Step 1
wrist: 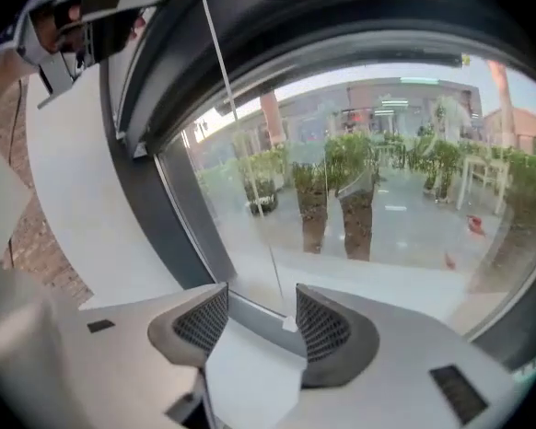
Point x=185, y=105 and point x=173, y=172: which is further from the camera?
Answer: Point x=173, y=172
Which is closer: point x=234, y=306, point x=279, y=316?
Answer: Point x=279, y=316
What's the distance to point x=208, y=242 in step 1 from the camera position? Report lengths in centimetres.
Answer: 44.8 centimeters
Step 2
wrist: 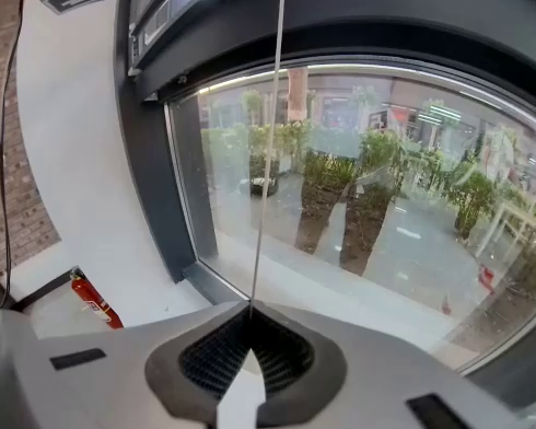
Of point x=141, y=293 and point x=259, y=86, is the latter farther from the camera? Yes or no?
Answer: No
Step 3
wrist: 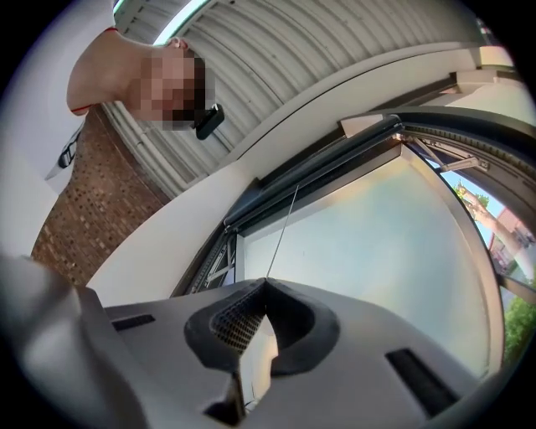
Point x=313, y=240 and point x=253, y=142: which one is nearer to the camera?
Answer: Point x=313, y=240
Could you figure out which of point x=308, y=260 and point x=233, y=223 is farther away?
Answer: Point x=233, y=223
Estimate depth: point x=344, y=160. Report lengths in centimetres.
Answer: 34.6 centimeters
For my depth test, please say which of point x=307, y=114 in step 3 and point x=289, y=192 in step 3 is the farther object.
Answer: Point x=307, y=114 in step 3
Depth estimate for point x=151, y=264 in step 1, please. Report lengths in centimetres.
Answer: 37.0 centimeters
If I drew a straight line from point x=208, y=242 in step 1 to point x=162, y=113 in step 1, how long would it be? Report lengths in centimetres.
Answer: 39.3 centimeters
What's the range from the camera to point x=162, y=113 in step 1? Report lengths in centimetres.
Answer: 14.6 centimeters
